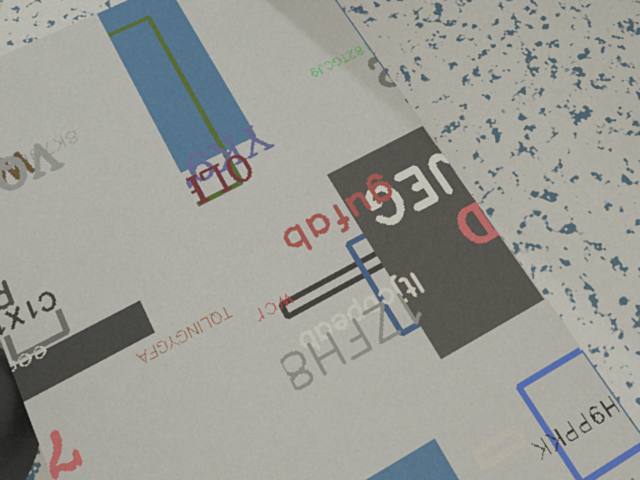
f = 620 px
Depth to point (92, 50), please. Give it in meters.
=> 0.219 m
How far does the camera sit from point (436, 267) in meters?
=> 0.189 m
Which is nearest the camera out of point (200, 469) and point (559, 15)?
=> point (200, 469)
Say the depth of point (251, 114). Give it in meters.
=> 0.209 m
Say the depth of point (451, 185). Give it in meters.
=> 0.198 m
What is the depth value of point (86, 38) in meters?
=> 0.221 m
